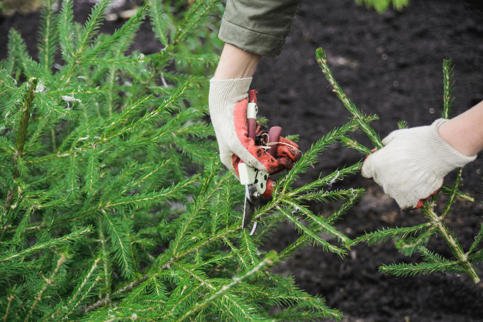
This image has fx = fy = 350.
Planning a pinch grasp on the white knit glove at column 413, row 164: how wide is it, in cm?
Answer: 9.9 centimetres
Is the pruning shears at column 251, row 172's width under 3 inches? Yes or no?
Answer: yes
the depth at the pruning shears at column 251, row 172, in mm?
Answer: 498 millimetres
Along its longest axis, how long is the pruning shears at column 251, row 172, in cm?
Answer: 20.5 centimetres
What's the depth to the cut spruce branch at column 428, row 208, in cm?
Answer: 48.0 centimetres
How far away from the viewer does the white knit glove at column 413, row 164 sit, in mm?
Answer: 464 millimetres
